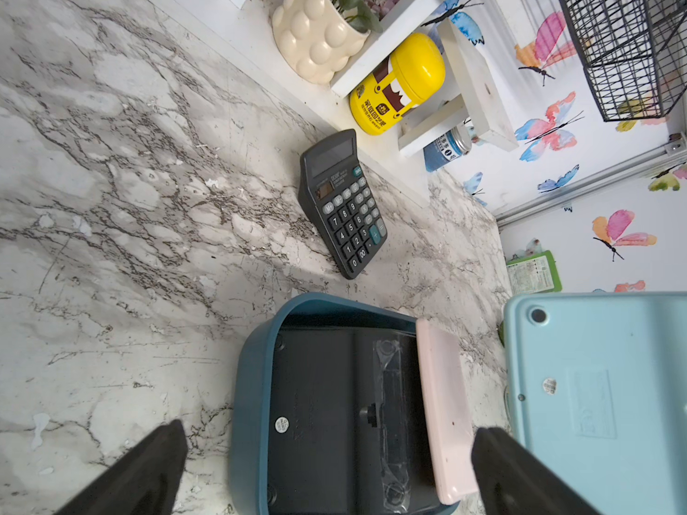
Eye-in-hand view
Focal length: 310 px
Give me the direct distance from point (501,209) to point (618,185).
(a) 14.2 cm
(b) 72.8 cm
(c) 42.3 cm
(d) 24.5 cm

(d)

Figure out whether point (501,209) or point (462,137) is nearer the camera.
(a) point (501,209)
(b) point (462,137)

(b)

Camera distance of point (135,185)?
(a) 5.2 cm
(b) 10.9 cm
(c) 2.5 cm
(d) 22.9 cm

(d)

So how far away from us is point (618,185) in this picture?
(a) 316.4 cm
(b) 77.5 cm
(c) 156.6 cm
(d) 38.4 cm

(b)

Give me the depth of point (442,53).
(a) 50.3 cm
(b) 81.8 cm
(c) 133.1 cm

(a)

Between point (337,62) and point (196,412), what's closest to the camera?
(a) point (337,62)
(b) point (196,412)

(b)

